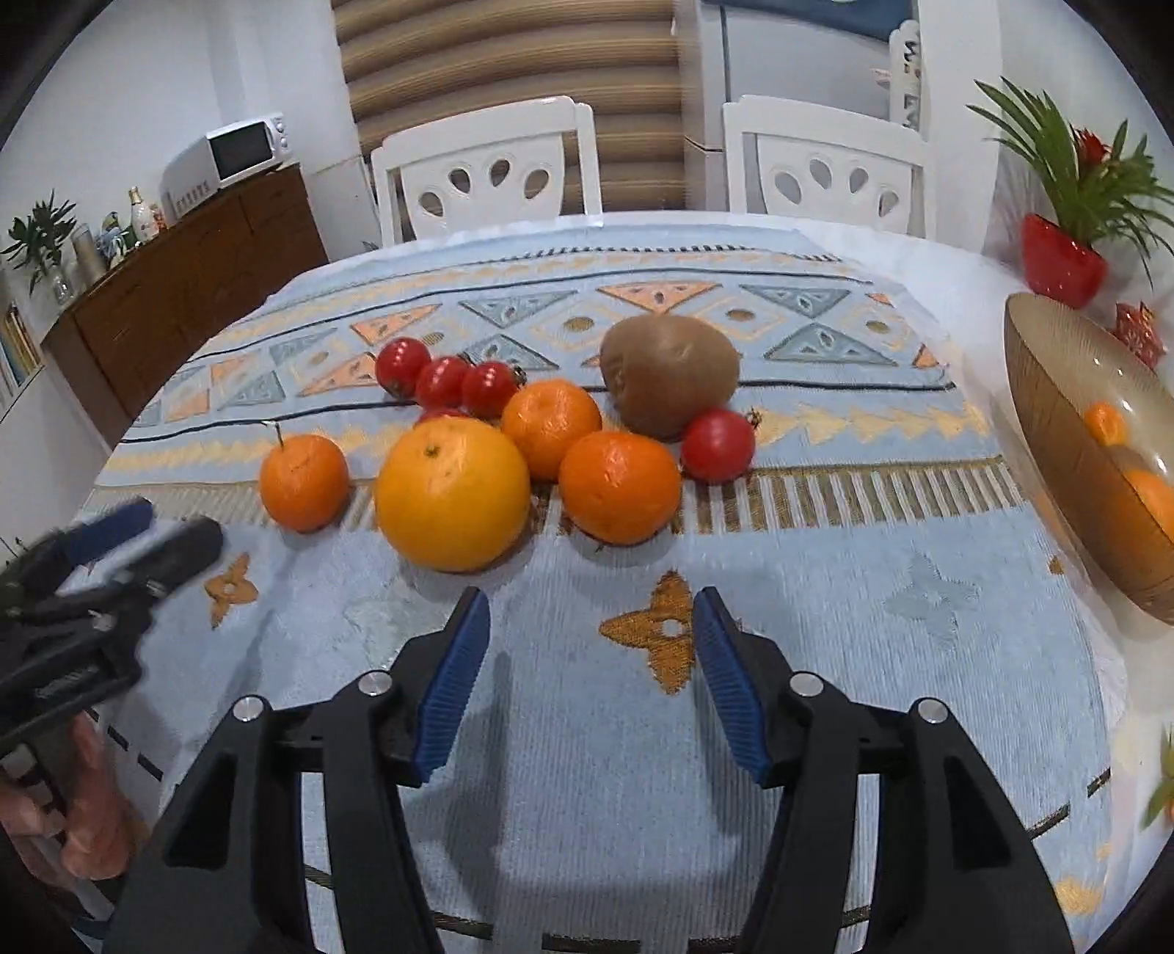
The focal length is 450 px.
> How wide should I open the fingers to get around the tangerine at (617, 478)?
A) 4 centimeters B) 2 centimeters
A
> Checking: how far is the tangerine at (617, 478) from my camera right now?
A) 30 centimeters B) 14 centimeters C) 62 centimeters D) 128 centimeters
B
